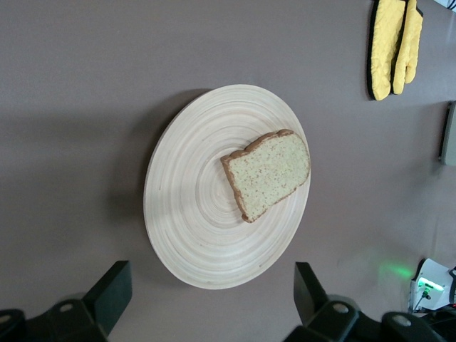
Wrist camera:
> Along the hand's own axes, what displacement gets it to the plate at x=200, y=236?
left 0.033 meters / down 0.050 meters / forward 0.233 meters
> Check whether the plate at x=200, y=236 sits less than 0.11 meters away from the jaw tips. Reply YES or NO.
NO
